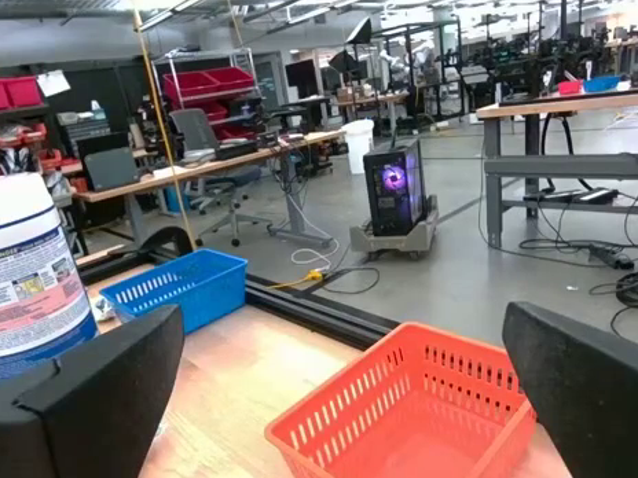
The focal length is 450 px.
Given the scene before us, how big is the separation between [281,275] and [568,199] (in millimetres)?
1573

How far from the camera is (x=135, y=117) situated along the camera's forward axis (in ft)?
11.644

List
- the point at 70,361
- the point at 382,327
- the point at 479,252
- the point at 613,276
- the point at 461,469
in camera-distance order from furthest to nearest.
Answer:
the point at 479,252, the point at 613,276, the point at 382,327, the point at 461,469, the point at 70,361

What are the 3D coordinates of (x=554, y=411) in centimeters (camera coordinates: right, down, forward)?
(4.7, 3.4, 9.0)

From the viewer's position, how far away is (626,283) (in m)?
1.977

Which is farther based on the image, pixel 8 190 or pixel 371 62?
pixel 371 62

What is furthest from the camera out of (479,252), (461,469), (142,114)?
(142,114)

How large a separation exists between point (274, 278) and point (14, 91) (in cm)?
152.0

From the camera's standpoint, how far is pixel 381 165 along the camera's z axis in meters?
2.464

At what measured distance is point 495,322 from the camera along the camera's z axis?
5.986 ft

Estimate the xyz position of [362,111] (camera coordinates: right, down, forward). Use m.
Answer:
(0.447, -1.332, 4.708)

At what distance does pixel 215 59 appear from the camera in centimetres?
415.5

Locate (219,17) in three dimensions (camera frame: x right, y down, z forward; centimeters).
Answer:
(-98.2, -217.8, 433.3)

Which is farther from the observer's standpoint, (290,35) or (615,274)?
(290,35)

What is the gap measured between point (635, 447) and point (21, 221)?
346 mm

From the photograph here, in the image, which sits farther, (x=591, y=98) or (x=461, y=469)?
(x=591, y=98)

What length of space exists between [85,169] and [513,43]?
4005 millimetres

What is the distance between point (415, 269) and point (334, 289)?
449 millimetres

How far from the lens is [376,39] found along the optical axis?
454.8 centimetres

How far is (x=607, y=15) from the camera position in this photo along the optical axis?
387.2cm

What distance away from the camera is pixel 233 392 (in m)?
0.398

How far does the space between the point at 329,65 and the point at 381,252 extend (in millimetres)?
2584

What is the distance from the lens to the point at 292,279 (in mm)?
2497
